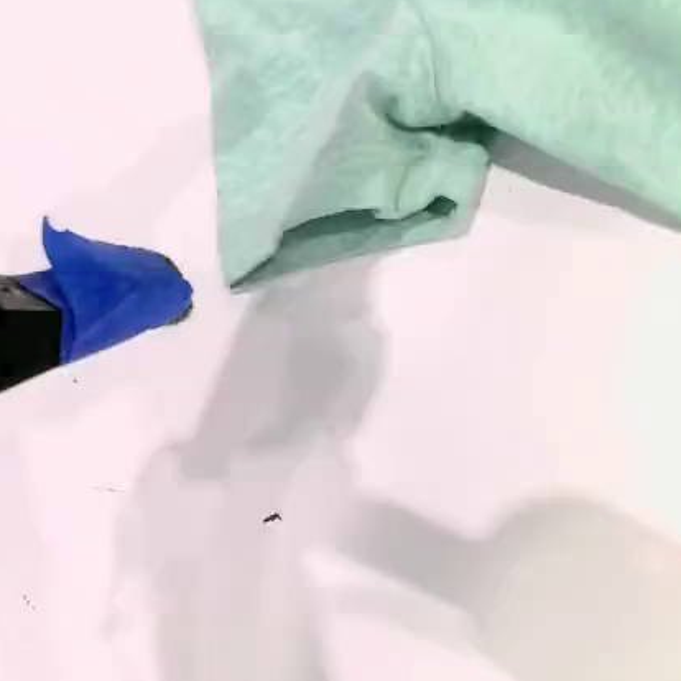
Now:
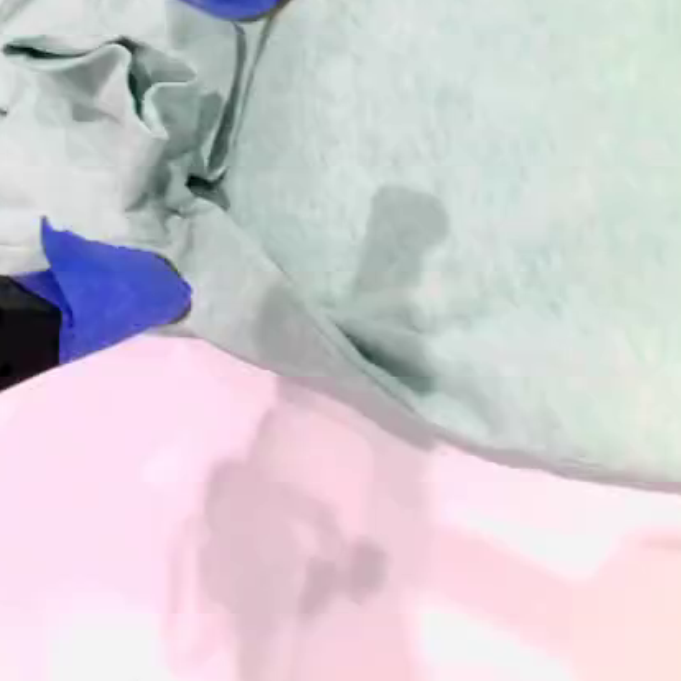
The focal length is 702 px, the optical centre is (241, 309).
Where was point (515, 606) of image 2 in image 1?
out of view
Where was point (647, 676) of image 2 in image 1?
out of view
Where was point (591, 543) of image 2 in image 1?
out of view
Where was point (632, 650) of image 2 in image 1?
out of view
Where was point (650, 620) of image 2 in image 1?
out of view
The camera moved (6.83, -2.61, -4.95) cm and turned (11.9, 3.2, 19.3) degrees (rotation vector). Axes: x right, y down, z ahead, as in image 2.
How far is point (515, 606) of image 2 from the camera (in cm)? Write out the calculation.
Match in image 1: out of view, so can't triangulate
Depth by eye: about 14.7 cm
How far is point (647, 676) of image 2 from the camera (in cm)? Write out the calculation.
Match in image 1: out of view, so can't triangulate
Depth by eye: about 13.2 cm
